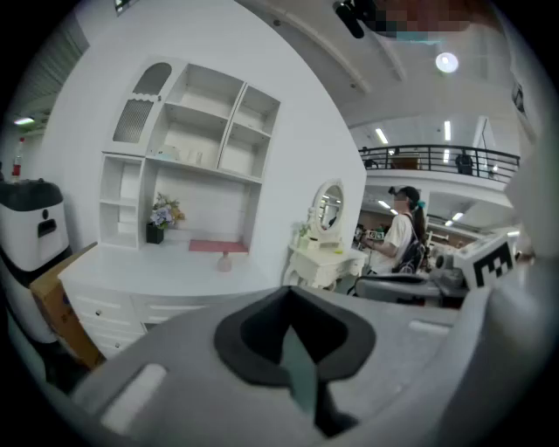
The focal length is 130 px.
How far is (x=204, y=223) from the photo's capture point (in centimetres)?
88.6

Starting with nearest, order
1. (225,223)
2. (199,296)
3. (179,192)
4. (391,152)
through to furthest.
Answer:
(199,296)
(179,192)
(225,223)
(391,152)

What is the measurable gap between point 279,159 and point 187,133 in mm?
734

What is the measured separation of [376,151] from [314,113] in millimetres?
4053

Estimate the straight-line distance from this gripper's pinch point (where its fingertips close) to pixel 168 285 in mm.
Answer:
574

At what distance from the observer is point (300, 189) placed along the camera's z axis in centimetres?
129.0

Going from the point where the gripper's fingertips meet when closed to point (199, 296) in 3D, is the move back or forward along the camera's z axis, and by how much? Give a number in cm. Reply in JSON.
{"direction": "forward", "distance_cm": 29.7}

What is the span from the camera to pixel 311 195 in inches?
54.60

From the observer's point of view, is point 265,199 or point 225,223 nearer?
point 225,223

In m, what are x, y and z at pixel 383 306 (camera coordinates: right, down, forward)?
(0.061, 0.051, 0.060)

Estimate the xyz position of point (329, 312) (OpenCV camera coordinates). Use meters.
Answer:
(0.026, 0.051, 0.063)

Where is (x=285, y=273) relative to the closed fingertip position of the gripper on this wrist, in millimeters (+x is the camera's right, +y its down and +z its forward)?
(10, 533, 1330)

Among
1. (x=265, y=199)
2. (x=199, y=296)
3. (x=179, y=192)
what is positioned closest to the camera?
(x=199, y=296)

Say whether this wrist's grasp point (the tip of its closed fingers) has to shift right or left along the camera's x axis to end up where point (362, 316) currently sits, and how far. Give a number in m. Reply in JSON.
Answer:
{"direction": "right", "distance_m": 0.035}

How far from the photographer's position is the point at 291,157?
3.749 feet

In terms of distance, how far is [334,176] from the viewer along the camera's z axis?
1542 millimetres

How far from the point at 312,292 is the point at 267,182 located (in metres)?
1.070

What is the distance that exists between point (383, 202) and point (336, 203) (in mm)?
4251

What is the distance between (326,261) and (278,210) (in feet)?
2.027

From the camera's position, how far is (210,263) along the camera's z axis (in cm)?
64.5

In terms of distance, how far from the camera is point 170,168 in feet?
2.223

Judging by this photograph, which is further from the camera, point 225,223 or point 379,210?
point 379,210

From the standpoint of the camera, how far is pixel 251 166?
96.5cm

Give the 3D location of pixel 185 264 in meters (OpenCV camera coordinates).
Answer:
(-0.498, 0.213, 0.564)

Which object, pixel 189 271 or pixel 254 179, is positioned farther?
pixel 254 179

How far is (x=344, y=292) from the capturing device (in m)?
2.241

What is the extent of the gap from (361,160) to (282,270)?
2.052 metres
